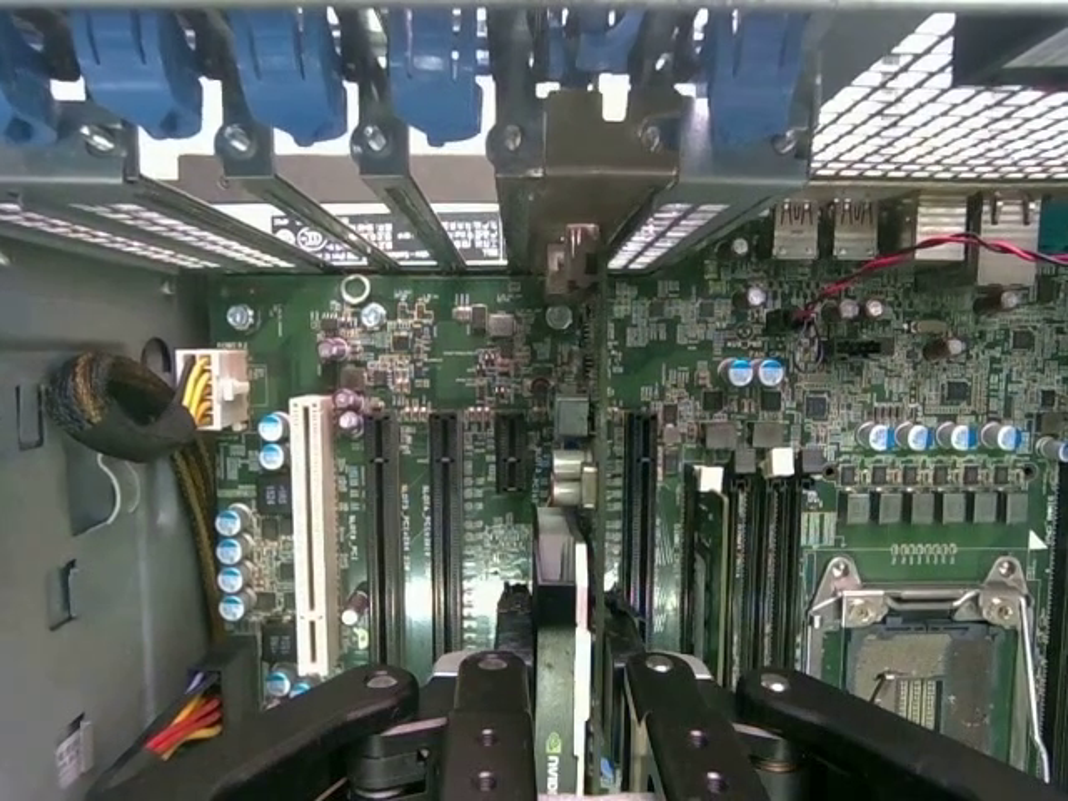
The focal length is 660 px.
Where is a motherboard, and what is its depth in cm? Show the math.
Location: (825, 501)
Edge pixels: (219, 443), (1056, 518)
Size in the image = √((1056 − 219)² + (518 − 443)²) = 840 px
Real size ≈ 27.5 cm
Distance from the camera = focal length × real size ÷ size in the image = 660 × 27.5 ÷ 840 = 21.6 cm
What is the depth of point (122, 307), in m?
0.173
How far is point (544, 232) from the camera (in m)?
0.149
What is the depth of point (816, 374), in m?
0.210
